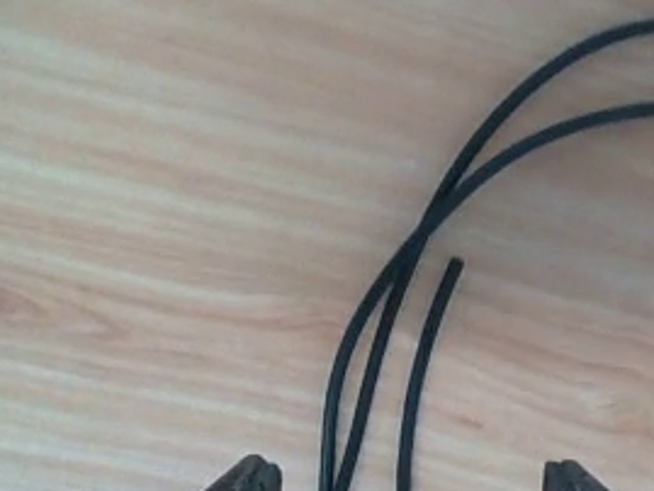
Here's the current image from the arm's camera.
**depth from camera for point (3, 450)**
Around 188 mm

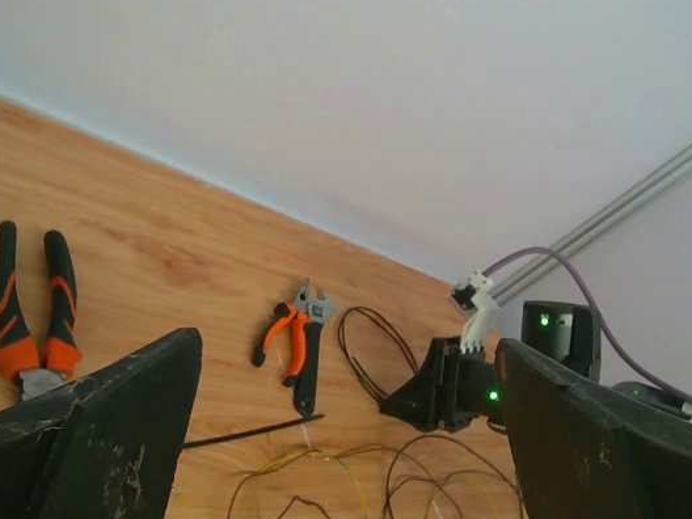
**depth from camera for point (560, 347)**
Around 472 mm

